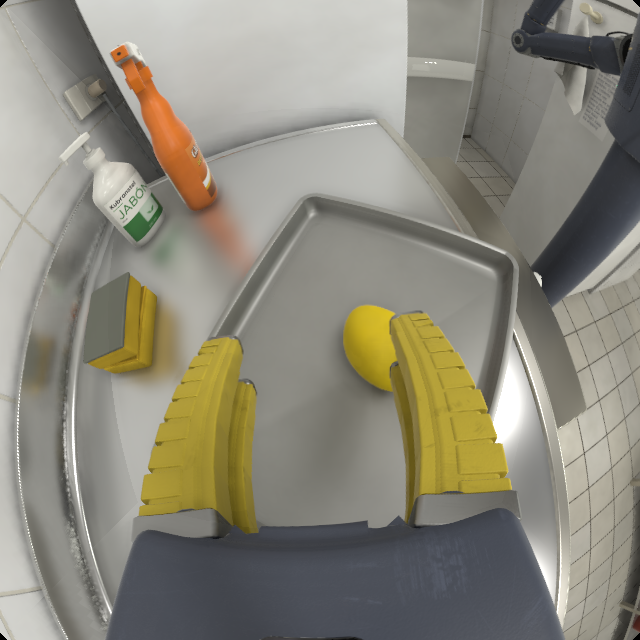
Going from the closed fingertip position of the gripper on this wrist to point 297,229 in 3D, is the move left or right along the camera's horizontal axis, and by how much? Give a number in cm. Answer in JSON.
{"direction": "left", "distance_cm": 2.5}

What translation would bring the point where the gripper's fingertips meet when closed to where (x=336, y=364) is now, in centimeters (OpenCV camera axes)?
(1.5, 1.6, 9.1)

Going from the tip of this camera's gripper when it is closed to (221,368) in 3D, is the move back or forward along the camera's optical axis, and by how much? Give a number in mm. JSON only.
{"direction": "back", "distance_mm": 33}

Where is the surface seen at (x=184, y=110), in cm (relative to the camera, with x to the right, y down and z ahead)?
(-25.0, -38.7, 34.7)

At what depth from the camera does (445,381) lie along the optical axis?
8.3 cm

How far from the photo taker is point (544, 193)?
2.681 ft

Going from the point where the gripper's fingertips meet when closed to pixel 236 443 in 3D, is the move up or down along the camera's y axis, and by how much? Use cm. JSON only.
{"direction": "down", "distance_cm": 3.2}

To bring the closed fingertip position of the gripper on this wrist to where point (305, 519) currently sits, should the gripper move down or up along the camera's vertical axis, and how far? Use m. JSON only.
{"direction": "down", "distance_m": 0.144}

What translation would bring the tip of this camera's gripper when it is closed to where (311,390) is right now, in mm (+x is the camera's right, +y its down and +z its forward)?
(-7, 38, 84)

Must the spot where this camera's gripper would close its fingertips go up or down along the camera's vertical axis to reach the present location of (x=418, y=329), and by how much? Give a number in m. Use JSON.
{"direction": "up", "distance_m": 0.019}

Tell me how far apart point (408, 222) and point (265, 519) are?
323mm

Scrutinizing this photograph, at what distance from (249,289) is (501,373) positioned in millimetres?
248

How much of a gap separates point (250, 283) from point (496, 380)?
0.805ft

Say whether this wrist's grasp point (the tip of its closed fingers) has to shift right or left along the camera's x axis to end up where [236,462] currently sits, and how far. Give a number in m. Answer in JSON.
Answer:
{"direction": "left", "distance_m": 0.034}

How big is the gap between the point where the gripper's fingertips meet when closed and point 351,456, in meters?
0.109

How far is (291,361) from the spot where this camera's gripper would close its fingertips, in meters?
0.102

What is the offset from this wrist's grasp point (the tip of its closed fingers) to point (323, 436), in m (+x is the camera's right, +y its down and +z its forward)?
(0.004, 0.074, 0.067)

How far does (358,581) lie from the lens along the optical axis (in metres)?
0.031

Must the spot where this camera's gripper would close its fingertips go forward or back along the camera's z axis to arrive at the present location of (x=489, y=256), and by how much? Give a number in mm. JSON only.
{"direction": "forward", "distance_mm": 101}

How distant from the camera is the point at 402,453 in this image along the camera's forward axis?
0.645 ft
